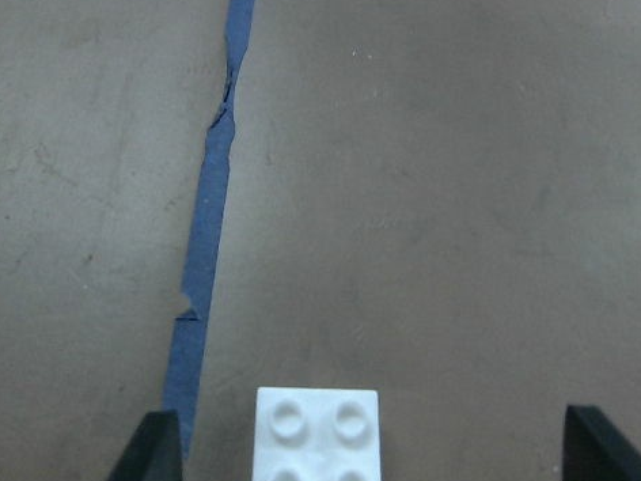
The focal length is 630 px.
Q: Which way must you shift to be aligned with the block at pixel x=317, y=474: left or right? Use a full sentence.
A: The side of the gripper that the block at pixel x=317, y=474 is on is the left.
